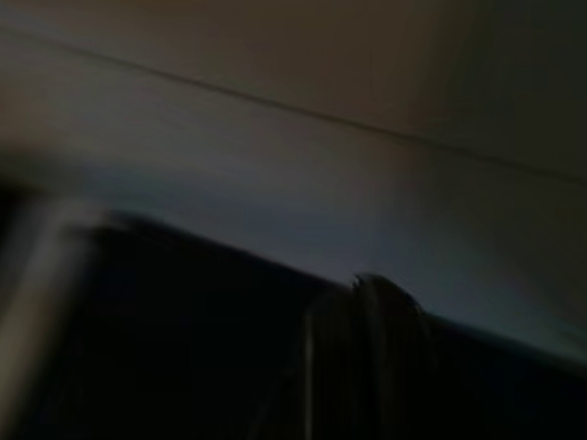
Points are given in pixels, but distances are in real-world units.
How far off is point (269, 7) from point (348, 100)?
14.8 centimetres

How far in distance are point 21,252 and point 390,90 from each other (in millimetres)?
415

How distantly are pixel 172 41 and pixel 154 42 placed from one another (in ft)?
0.070

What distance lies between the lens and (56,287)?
0.679m

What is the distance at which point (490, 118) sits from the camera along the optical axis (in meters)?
0.711

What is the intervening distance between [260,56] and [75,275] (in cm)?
30.1

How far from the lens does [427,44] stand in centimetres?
73.4

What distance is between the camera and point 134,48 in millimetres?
765

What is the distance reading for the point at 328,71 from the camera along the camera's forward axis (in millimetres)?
733

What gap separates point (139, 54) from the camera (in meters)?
0.763

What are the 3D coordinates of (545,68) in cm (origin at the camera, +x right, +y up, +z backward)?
(27.3, 16.4, -73.0)

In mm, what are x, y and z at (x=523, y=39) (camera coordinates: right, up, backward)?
(252, 197, -736)

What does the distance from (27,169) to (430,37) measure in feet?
1.500

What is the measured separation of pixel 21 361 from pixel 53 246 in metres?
0.113

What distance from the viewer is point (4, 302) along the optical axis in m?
0.684

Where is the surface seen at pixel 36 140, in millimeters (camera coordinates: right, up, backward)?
(-280, 87, -744)

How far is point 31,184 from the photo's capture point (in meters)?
0.724

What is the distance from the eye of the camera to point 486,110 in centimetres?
71.4
